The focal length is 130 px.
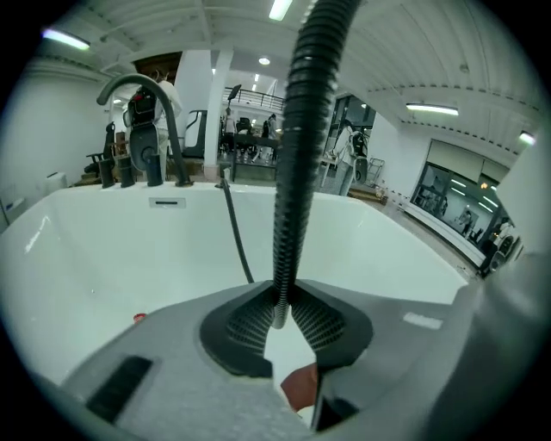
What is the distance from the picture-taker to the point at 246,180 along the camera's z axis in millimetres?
2541

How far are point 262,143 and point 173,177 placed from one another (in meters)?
1.817

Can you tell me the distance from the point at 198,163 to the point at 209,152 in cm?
32.4

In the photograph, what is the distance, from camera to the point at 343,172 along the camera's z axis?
208.7cm

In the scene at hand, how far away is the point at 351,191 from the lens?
10.299 ft

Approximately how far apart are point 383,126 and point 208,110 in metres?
5.680

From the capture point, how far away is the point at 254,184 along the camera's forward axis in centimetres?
237.3

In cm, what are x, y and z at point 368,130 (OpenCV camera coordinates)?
(381.1, -378.5, 432.4)

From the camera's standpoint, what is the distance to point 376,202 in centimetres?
342.9

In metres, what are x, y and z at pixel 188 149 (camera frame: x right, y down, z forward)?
(-1.997, -1.513, 2.316)

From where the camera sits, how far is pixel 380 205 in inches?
129.14

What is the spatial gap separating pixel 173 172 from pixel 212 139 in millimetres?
1077

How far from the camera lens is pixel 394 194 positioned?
3.441 meters

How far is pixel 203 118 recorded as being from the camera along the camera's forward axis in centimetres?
207.3

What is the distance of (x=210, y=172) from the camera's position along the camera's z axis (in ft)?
7.173

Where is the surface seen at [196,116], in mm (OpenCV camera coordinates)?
(-1726, -2130, 2038)
